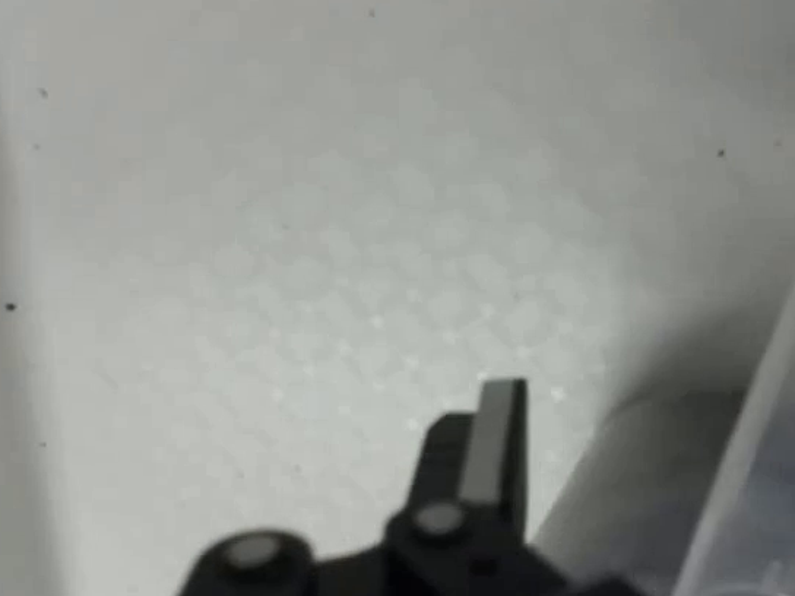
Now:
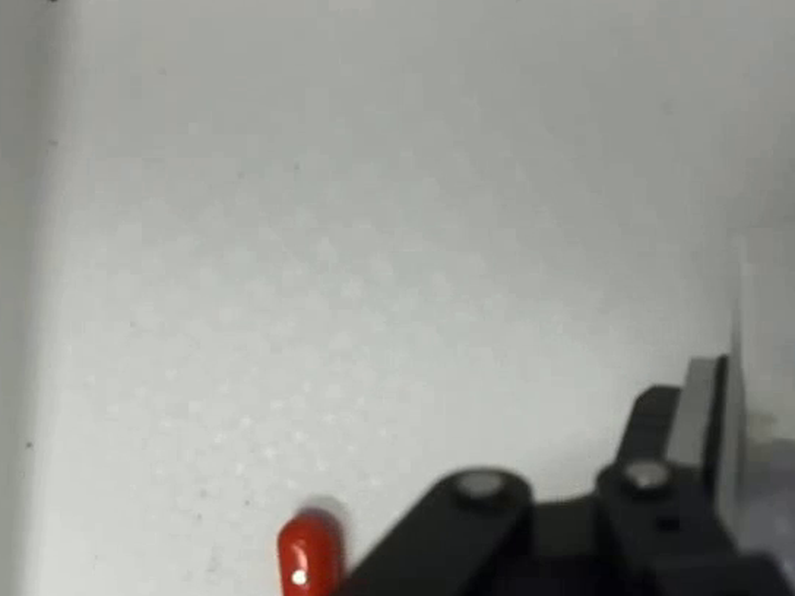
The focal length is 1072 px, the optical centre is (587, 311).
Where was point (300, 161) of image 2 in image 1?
[301, 460]
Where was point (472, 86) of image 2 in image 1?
[479, 385]
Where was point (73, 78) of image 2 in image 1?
[50, 382]
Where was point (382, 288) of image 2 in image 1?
hidden
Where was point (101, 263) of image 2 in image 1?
[116, 555]
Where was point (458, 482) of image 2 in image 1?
on the gripper
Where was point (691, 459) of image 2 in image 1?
on the gripper
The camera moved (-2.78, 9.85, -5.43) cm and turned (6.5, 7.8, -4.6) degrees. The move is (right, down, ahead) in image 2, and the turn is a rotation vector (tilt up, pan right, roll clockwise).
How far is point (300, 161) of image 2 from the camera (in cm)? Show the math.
Match in image 1: (301, 460)
Lens distortion: small
With the camera's turn undone = (301, 460) rotated by (-6.5, -7.8, 4.6) degrees = (112, 566)
Parallax in y = 566 - 161 = 405 px
Pixels from centre = 566 - 311 = 255 px
Depth = (focal length * move down - pixels from centre * move ahead) / parallax = (1072 * 9.85 - 255 * (-5.43)) / 405 = (10559.2 - (-1384.65)) / 405 = 11943.85 / 405 = 29.5 cm
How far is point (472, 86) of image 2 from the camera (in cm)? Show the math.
Match in image 1: (479, 385)
Lens distortion: small
With the camera's turn undone = (479, 385) rotated by (-6.5, -7.8, 4.6) degrees = (315, 497)
Parallax in y = 497 - 86 = 411 px
Pixels from centre = 497 - 311 = 186 px
Depth = (focal length * move down - pixels from centre * move ahead) / parallax = (1072 * 9.85 - 186 * (-5.43)) / 411 = (10559.2 - (-1009.98)) / 411 = 11569.18 / 411 = 28.1 cm
